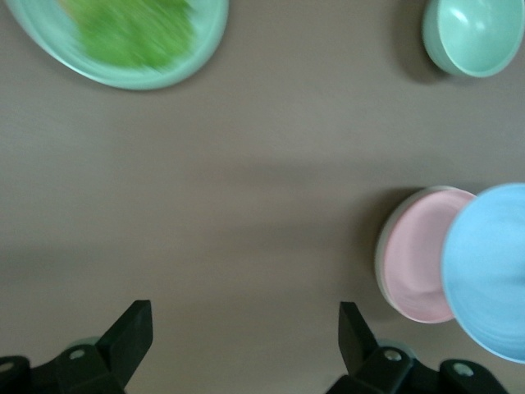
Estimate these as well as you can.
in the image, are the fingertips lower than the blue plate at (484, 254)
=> yes
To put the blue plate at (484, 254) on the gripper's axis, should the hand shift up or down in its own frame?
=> down
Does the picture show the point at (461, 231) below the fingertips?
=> no
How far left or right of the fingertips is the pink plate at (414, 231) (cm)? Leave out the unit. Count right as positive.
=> 21.8
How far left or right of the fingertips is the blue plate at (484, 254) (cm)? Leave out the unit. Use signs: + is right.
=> 31.3
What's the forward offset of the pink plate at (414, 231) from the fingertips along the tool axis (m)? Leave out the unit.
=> 0.276
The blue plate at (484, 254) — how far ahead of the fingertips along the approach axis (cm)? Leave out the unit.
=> 26.9
